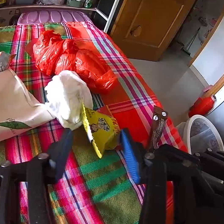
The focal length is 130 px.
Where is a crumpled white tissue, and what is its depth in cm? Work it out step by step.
Position in the image: (70, 95)
Opposite edges: (51, 80), (83, 114)
Span in pixels = √((83 − 51)² + (114 − 80)²) = 47 px
Real span ≈ 4.3 cm
Depth = focal length × real span / span in pixels = 130 × 4.3 / 47 = 11.9 cm
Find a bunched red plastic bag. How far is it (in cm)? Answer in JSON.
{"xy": [73, 59], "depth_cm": 13.9}
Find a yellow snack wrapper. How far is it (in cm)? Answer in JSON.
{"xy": [101, 129], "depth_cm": 11.2}
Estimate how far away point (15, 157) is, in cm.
9.2
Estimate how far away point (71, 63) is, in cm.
14.0
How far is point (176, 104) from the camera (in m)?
1.129
